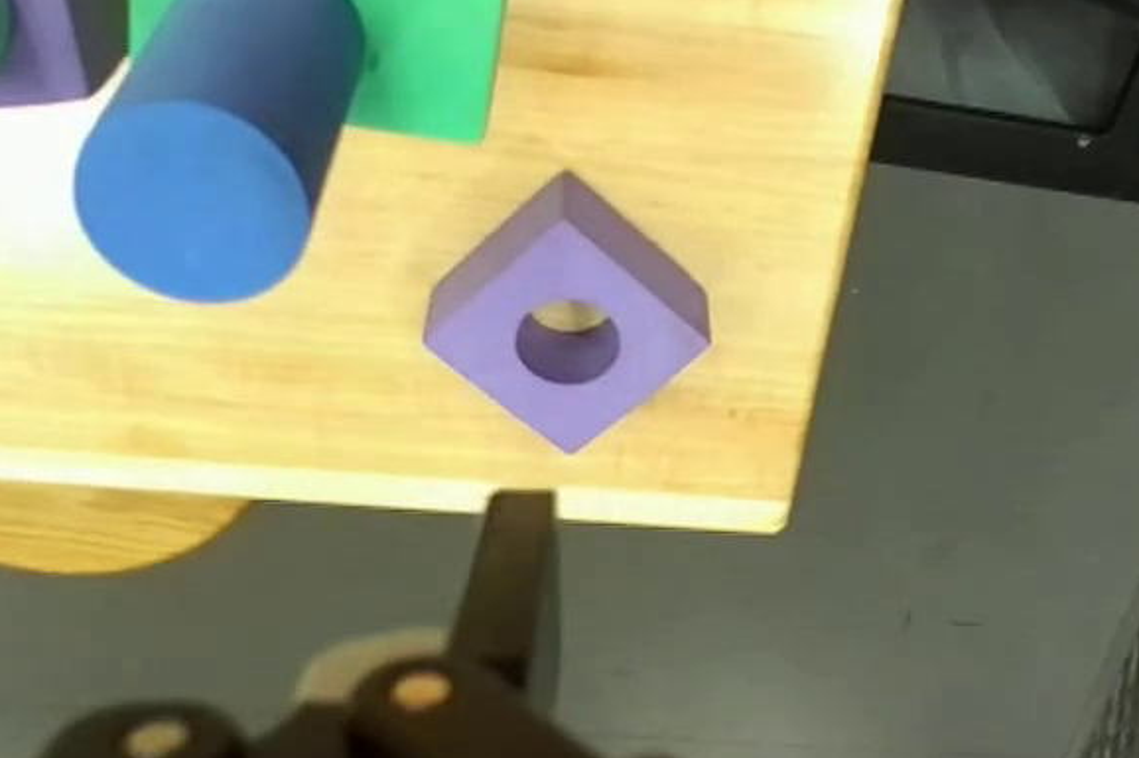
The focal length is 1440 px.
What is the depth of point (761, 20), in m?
0.492
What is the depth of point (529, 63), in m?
0.500
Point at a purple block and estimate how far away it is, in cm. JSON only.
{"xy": [572, 377], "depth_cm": 52.6}
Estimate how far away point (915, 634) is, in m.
1.949
